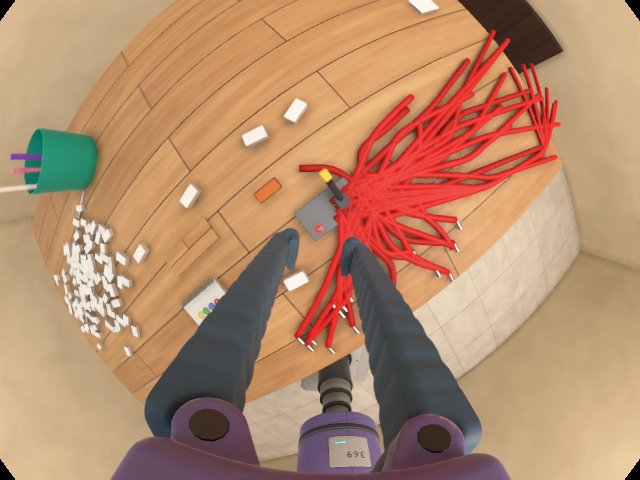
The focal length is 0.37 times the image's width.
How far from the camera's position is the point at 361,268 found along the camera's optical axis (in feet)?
0.663

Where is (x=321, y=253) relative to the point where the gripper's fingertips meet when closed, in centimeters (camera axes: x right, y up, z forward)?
(0.3, -1.4, 20.4)

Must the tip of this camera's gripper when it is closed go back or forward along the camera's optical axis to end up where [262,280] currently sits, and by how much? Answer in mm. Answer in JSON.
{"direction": "back", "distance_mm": 165}

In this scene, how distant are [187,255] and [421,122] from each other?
0.623 meters

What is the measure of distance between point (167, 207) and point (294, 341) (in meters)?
0.463

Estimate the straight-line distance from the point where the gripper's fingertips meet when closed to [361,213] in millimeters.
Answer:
205

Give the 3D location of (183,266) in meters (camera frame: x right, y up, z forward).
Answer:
(-0.338, -0.066, 0.509)

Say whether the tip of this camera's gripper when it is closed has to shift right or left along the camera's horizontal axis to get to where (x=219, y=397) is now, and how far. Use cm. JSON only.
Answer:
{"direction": "left", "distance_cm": 2.8}

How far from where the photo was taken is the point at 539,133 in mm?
422

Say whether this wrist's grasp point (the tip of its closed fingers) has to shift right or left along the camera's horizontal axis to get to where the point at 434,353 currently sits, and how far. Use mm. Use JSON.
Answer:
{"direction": "right", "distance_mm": 48}

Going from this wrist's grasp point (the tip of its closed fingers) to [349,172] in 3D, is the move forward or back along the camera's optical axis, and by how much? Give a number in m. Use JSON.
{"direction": "forward", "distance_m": 0.171}

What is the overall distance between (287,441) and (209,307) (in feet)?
6.781

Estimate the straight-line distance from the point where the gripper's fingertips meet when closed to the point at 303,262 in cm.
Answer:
21.4

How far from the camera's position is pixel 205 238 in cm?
49.6

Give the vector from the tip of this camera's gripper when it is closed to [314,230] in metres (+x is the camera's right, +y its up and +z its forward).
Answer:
(-0.011, 0.035, 0.180)

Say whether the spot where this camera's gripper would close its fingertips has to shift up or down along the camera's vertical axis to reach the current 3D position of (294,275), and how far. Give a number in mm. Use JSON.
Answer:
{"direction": "down", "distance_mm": 61}

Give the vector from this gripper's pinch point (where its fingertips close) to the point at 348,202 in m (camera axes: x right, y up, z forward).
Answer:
(0.056, 0.089, 0.148)

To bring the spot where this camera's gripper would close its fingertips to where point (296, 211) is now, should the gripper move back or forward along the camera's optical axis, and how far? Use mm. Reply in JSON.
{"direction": "forward", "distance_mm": 176}

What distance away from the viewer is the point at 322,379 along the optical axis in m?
0.917

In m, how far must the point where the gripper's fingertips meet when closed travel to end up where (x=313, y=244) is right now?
0.201
